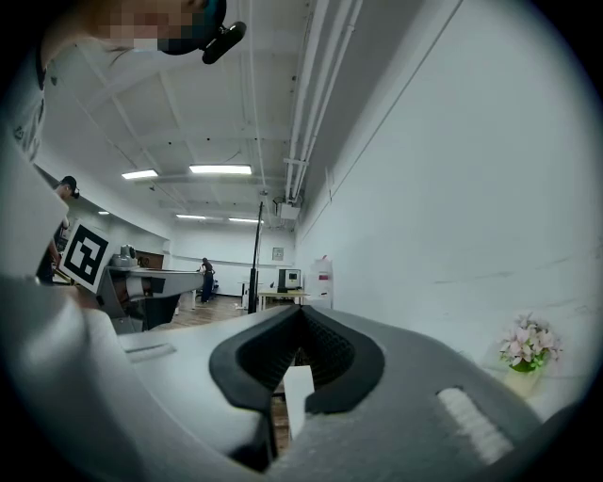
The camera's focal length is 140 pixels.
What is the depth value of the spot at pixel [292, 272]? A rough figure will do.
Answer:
10 feet
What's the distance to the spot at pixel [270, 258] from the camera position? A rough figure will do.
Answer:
17 feet
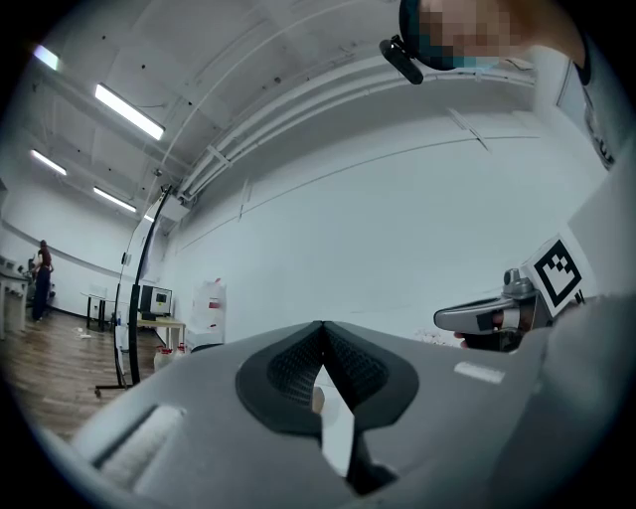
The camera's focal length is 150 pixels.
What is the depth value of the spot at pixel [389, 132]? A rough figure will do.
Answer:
4 feet
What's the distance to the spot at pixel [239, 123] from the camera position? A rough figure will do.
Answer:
4 feet
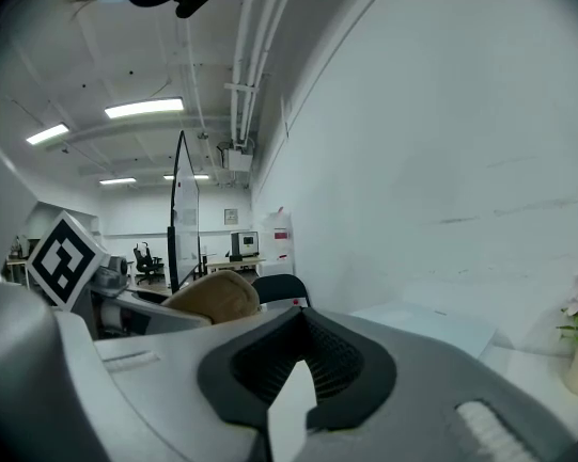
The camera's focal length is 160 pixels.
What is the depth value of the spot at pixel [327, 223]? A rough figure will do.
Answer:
3 feet
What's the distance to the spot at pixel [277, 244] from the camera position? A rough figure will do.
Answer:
5 feet
